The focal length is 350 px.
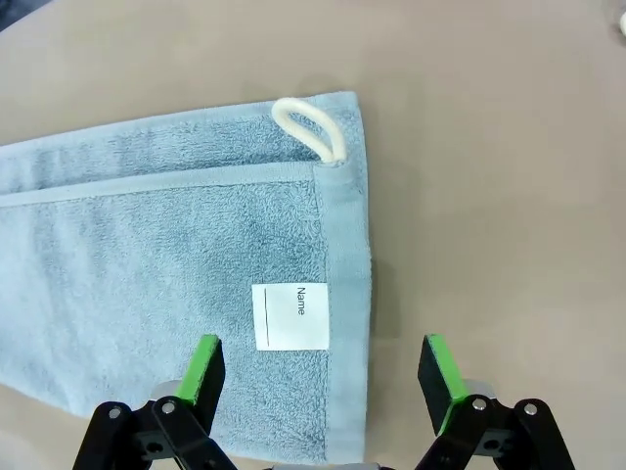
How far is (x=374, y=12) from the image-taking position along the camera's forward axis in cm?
13.5

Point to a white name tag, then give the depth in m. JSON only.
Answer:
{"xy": [290, 316], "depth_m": 0.162}

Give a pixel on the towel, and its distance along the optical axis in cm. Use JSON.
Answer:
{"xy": [176, 264], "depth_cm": 16.7}

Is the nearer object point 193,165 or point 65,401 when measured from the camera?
point 193,165

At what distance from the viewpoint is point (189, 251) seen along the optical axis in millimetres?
164

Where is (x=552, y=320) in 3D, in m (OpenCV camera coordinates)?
(0.124, 0.040, 0.153)

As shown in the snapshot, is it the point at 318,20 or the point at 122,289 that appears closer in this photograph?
the point at 318,20

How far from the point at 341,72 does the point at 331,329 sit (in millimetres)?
115

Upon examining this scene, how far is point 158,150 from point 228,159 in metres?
0.037

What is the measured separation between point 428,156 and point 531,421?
0.112m

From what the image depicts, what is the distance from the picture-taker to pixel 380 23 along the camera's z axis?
0.136 meters

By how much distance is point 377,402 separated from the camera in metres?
0.172

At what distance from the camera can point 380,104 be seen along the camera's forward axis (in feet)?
0.470

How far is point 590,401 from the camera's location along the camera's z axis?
159 mm

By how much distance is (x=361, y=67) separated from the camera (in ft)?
0.462

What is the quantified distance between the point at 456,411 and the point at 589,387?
0.489 feet

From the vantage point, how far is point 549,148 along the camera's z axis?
0.137 meters

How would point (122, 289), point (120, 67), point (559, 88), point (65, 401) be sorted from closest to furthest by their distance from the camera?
point (559, 88) → point (120, 67) → point (122, 289) → point (65, 401)

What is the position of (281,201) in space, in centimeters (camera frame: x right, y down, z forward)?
(-1.4, -1.8, 15.4)
